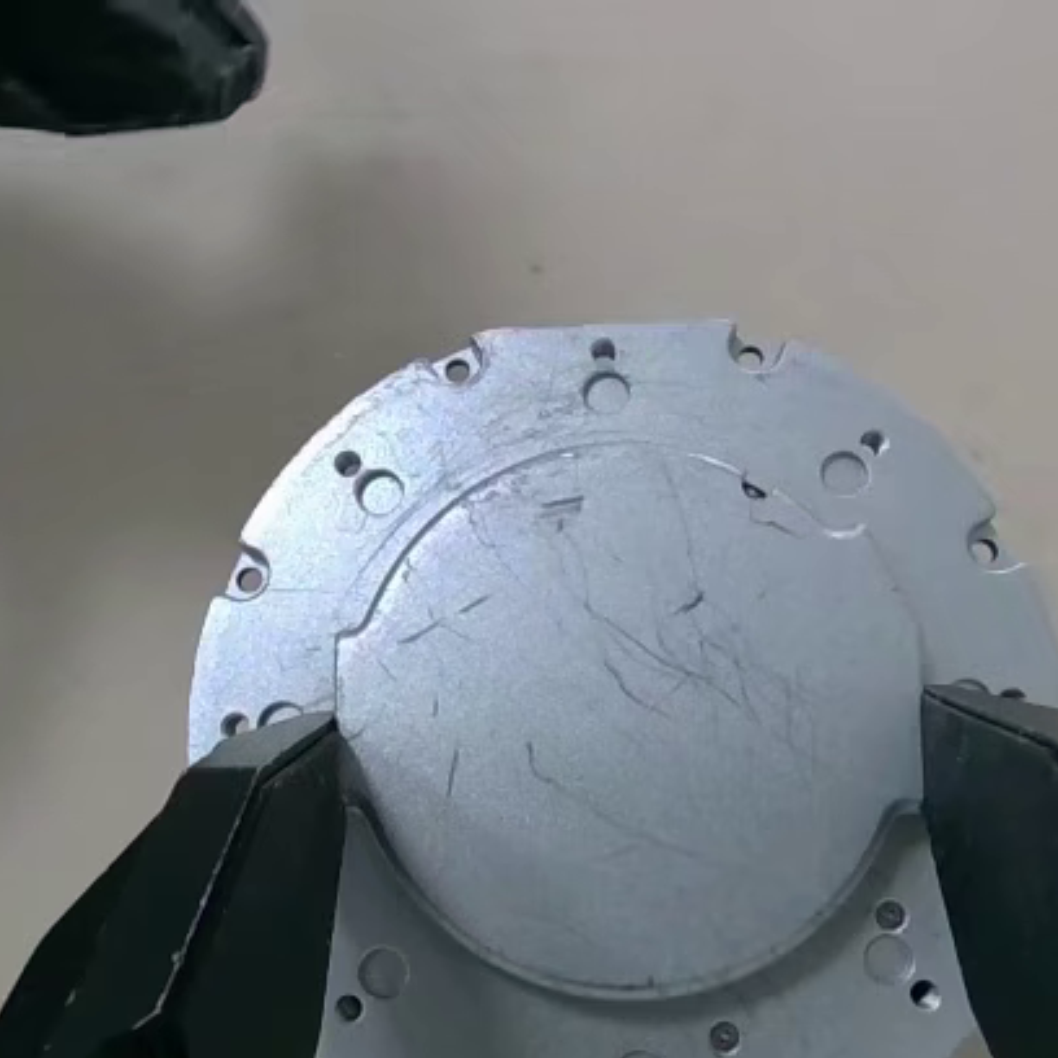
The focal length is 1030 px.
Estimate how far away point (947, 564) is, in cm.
10.1
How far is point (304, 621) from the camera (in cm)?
10.3
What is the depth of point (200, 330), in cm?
17.3
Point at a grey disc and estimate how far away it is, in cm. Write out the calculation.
Position in the image: (621, 589)
Opposite edges: (206, 630), (921, 827)
Size in the image = sqrt((921 - 206)**2 + (827 - 630)**2) = 742 px
Actual size ~ 7.3 cm
Distance from the camera = focal length * actual size / size in the image = 1030 * 7.3 / 742 = 10.1 cm
